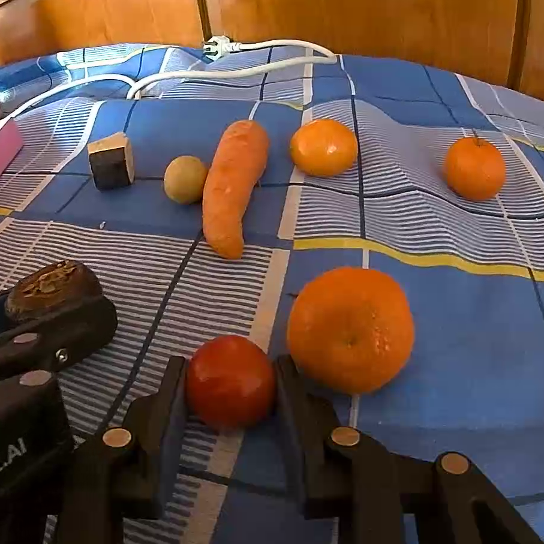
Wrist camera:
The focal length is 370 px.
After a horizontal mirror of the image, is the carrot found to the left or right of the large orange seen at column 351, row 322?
right
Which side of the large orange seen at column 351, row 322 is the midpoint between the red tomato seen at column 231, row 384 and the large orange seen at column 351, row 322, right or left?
left
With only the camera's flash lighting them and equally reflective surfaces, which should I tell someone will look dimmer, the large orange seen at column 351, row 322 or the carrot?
the carrot
